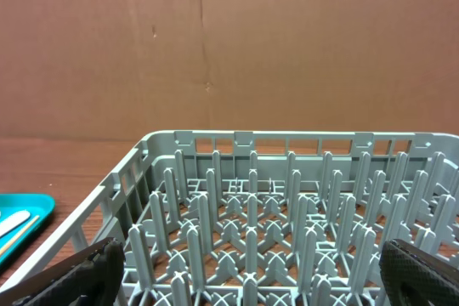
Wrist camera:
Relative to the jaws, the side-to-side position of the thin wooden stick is 30.2 cm to the left.
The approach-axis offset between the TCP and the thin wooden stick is 19.0 cm.
